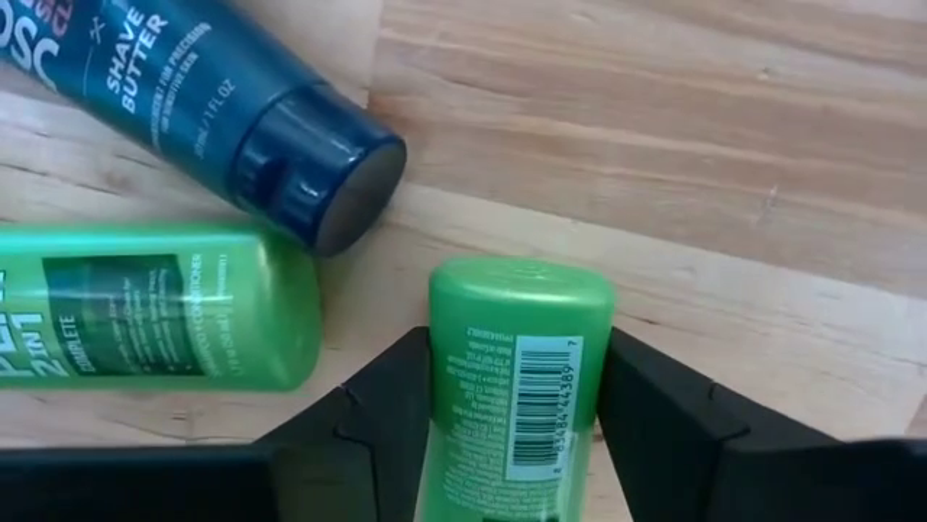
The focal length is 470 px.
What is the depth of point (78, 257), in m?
0.094
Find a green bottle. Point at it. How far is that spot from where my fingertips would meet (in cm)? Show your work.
Where the fingertips would meet: pixel (518, 340), depth ≈ 10.9 cm
Green bottle: pixel (523, 311), depth ≈ 8.1 cm
Forward = object depth − fingertip depth = 8.1 − 10.9 = -2.8 cm
Right of the fingertips ≈ -0.2 cm
Down from the fingertips ≈ -1.0 cm
Distance = √(forward² + right² + down²) = √((-2.8)² + (-0.2)² + (-1.0)²) = 3.0 cm
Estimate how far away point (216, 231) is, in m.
0.096
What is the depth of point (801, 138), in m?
0.099
